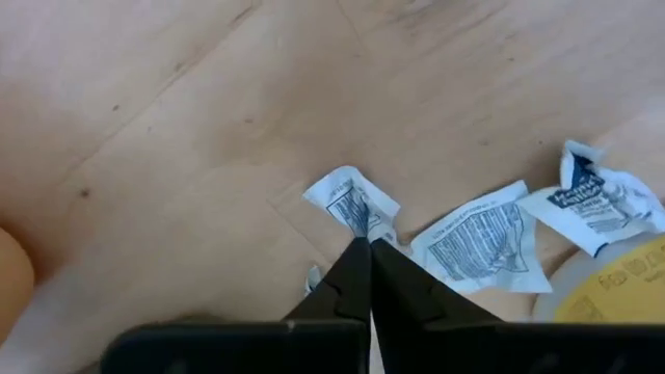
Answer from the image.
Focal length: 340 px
So how far is point (40, 169) from the small white packet at (349, 199)? No need to be exact. Answer: 10 cm
Give an estimate of the distance between point (115, 158) and point (429, 109). No need to be exact. Answer: 10 cm
How far away from the viewer does point (40, 169) sit? No need to be exact. Answer: 11 cm
